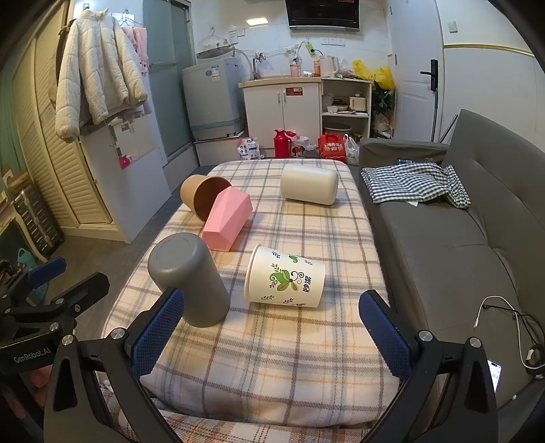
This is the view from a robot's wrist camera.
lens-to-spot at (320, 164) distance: 56.0 centimetres.
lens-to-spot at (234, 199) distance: 33.7 centimetres.
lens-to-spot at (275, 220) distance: 37.9 centimetres.
